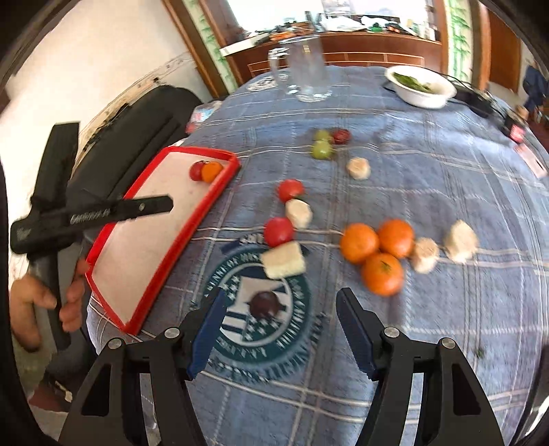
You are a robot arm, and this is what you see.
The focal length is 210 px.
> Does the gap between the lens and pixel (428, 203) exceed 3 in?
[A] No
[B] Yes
B
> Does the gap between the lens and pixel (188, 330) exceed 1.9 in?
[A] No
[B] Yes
B
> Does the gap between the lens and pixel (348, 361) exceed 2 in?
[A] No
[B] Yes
B
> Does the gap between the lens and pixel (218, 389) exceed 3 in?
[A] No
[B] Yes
B
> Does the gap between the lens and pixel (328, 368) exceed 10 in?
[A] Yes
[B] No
B
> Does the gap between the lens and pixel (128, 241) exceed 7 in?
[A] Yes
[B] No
A
